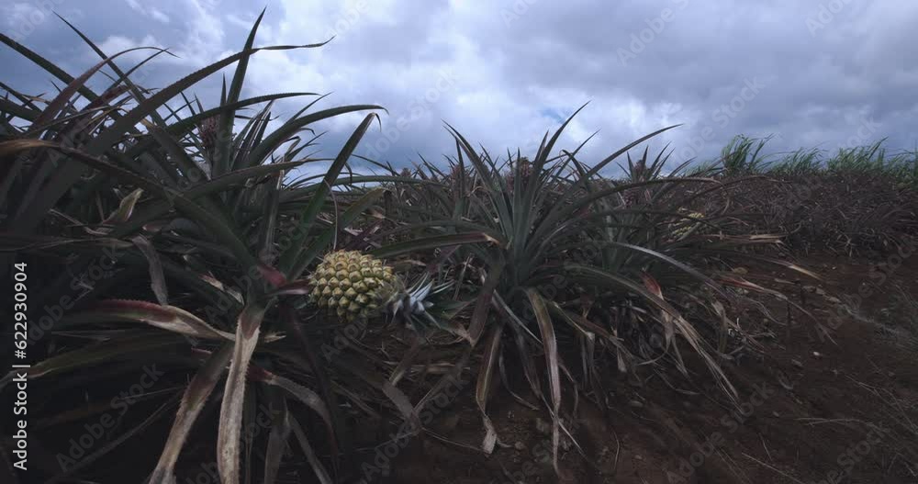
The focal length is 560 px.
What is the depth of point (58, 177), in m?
0.99
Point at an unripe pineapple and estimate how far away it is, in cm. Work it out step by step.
Location: (352, 284)
Edges: (309, 285), (394, 284)
Size in pixels = √((394 - 309)² + (285 - 284)²) = 85 px
Actual size ≈ 14.5 cm
Depth = focal length · actual size / size in pixels = 560 · 14.5 / 85 = 95.5 cm
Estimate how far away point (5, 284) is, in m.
1.02
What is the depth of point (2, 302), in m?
1.01
